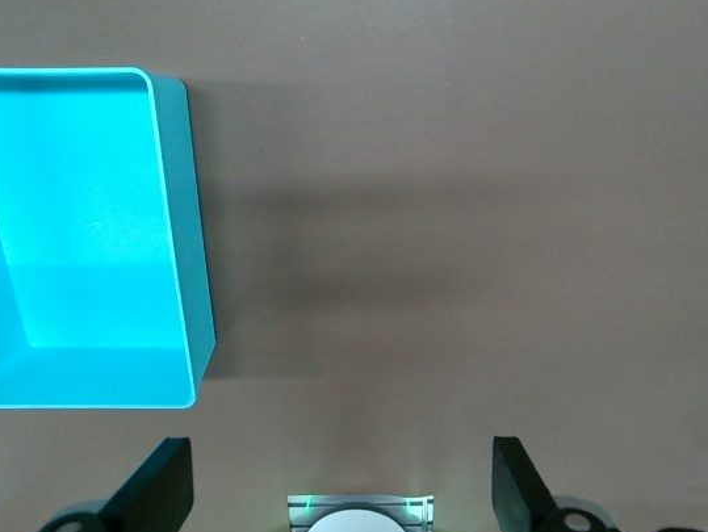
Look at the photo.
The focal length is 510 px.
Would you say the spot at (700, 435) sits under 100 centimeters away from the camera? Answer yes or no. yes
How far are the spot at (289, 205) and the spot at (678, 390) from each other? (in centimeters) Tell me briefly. The straight-line distance between the spot at (289, 205) and the spot at (678, 390) is 52.1 centimeters.
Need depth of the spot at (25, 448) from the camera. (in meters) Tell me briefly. Seen from the camera, the spot at (25, 448) lies at a depth of 0.678 meters.
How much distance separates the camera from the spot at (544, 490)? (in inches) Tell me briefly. From where the picture was taken, the spot at (544, 490) is about 4.6 inches away.
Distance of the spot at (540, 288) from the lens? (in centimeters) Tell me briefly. The depth of the spot at (540, 288) is 56.7 centimeters.
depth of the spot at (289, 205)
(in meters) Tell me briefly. The estimated depth of the spot at (289, 205) from the camera is 0.543 meters.
